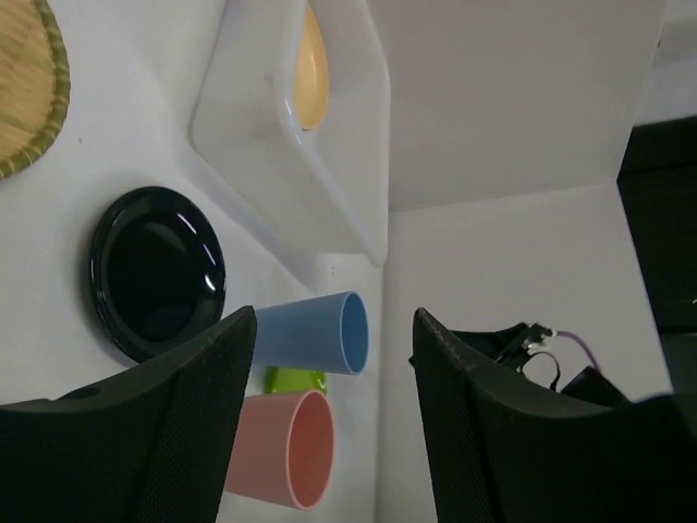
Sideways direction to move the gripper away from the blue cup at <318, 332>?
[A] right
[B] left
[A] right
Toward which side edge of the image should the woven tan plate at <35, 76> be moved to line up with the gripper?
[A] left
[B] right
[B] right
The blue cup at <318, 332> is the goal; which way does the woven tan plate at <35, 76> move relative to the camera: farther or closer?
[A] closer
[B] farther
[B] farther
